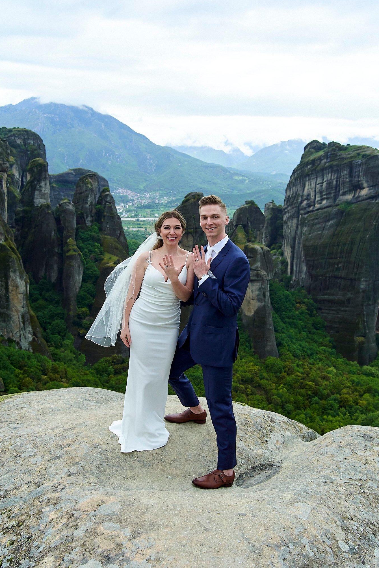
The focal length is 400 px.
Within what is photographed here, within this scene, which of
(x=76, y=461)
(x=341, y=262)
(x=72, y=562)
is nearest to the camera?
(x=72, y=562)

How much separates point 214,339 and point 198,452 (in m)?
1.55

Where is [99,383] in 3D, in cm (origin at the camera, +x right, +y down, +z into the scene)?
(-412, 455, 1841)

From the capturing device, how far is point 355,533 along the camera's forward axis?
304 centimetres

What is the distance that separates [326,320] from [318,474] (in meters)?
33.5

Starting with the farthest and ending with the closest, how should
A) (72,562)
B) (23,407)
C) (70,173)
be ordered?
(70,173) → (23,407) → (72,562)

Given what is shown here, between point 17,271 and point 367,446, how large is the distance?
1737 centimetres

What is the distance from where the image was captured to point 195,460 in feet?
15.0

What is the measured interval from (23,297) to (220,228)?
674 inches

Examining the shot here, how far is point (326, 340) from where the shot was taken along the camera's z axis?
33.2 m

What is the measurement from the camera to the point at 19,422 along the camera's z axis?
5.39 meters

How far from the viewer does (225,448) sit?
4.13 metres

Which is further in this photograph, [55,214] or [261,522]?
[55,214]

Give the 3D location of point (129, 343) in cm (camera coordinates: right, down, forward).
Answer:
(-68, 67, 458)

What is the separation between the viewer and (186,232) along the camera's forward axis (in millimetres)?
28010

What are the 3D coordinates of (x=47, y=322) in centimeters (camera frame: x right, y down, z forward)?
(-912, 248, 2570)

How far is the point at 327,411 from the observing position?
18.9m

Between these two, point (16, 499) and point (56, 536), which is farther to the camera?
point (16, 499)

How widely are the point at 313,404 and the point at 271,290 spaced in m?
16.6

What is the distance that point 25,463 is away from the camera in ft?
13.3

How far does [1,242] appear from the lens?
18276mm

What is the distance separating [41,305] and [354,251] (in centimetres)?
2510

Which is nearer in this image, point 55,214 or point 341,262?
point 55,214
